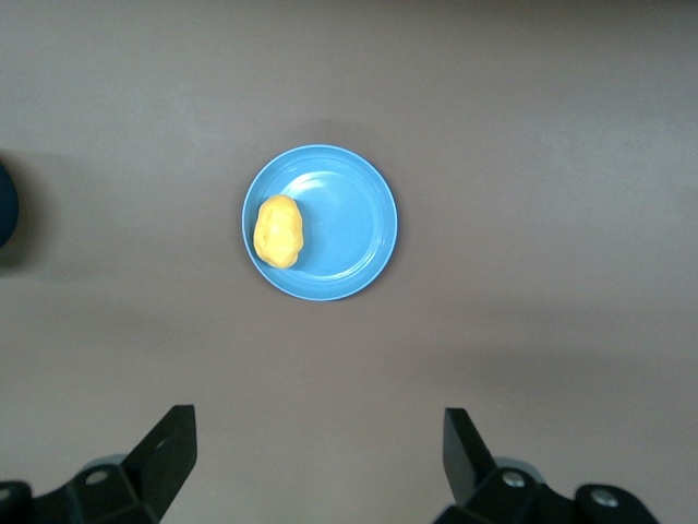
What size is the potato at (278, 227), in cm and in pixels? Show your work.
Physical span ≈ 8.9 cm
Opposite edges: (278, 194), (278, 268)
Apparent span = 268 - 194 = 74 px
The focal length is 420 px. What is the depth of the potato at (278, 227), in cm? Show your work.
Depth = focal length × physical span / apparent span = 420 × 8.9 / 74 = 50.5 cm
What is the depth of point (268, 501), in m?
0.624
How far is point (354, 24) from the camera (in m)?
0.519
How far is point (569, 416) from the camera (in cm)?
58.8
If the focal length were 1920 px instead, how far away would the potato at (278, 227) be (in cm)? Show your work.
Depth = focal length × physical span / apparent span = 1920 × 8.9 / 74 = 230.9 cm
